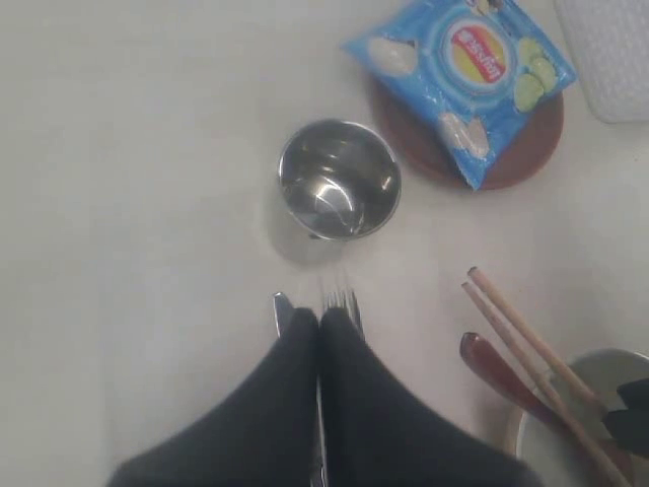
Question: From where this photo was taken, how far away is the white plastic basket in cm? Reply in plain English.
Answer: Roughly 40.0 cm.

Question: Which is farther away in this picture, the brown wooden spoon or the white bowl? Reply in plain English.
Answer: The white bowl is more distant.

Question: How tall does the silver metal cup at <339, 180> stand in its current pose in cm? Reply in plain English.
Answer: It stands 7.7 cm high.

